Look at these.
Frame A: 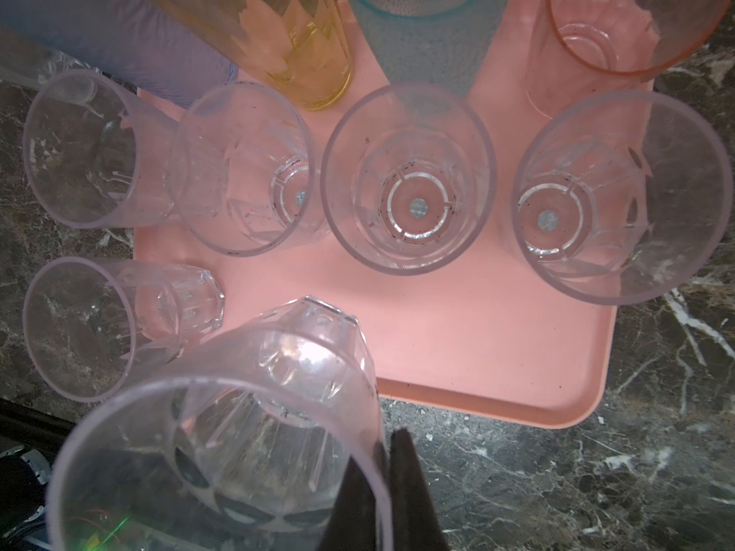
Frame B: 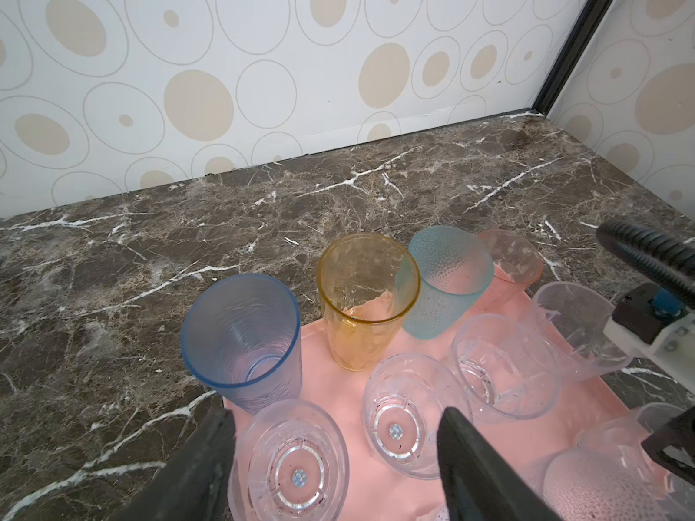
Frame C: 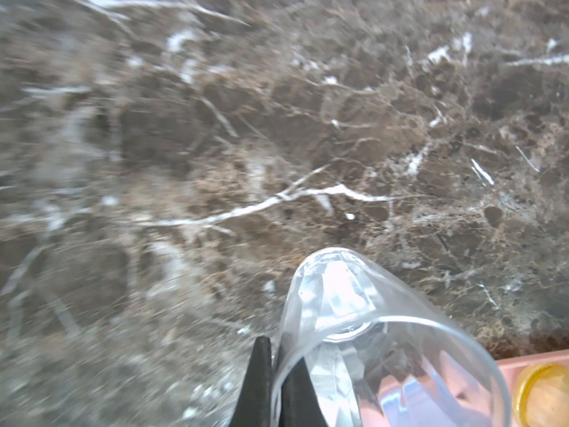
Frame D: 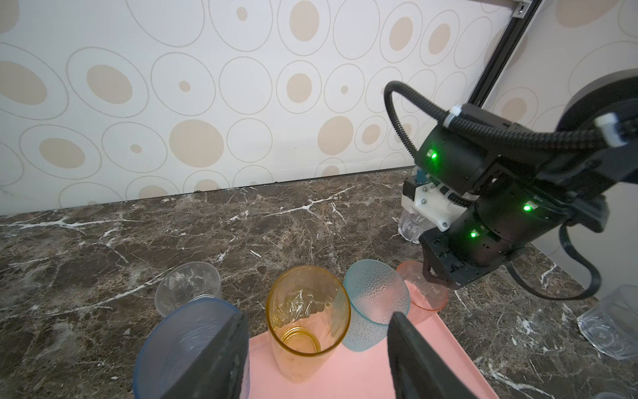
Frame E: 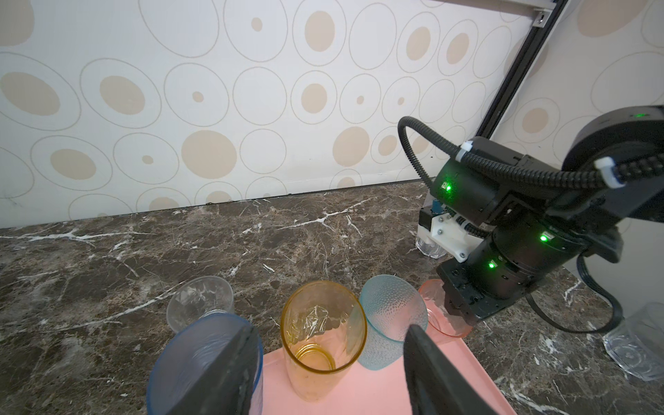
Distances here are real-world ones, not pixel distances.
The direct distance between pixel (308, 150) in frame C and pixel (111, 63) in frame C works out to 17.0 centimeters.
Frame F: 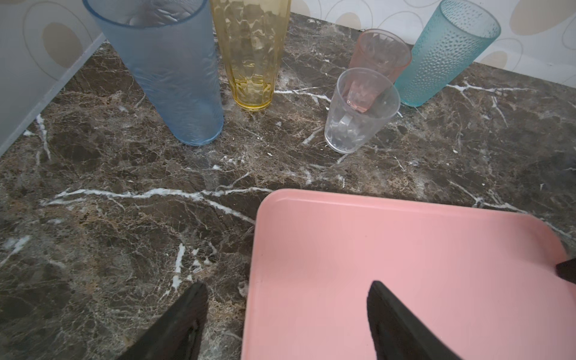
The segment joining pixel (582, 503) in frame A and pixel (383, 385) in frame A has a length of 16.8 centimeters.
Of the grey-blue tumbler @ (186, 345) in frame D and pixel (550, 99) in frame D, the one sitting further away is pixel (550, 99) in frame D.
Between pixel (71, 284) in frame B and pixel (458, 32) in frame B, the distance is 73.5 centimeters.
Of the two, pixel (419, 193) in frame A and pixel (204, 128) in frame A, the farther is pixel (419, 193) in frame A.
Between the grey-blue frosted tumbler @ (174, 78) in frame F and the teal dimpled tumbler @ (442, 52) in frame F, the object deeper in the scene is the teal dimpled tumbler.
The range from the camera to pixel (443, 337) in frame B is 35.9 centimeters.
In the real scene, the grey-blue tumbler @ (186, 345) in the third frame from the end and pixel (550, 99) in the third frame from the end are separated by 82.7 centimeters, point to point.
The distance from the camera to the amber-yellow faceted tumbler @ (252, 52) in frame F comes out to 22.0 centimeters.
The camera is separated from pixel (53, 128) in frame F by 24.5 centimeters.
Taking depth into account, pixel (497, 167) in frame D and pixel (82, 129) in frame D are 62.0 centimeters apart.
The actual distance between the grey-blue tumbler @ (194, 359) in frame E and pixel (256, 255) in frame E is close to 24.2 centimeters.
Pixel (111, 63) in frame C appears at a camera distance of 18.6 centimeters.
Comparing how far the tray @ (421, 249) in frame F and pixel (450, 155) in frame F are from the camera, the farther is pixel (450, 155) in frame F.
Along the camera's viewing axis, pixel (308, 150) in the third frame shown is 19.6 centimeters out.
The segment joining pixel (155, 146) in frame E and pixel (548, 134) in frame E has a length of 89.9 centimeters.
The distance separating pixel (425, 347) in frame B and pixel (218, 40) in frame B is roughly 49.0 centimeters.
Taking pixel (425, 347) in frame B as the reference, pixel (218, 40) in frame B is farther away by 6.9 centimeters.
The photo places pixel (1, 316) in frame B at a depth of 34.7 centimeters.
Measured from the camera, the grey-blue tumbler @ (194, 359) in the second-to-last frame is 20.5 centimeters away.
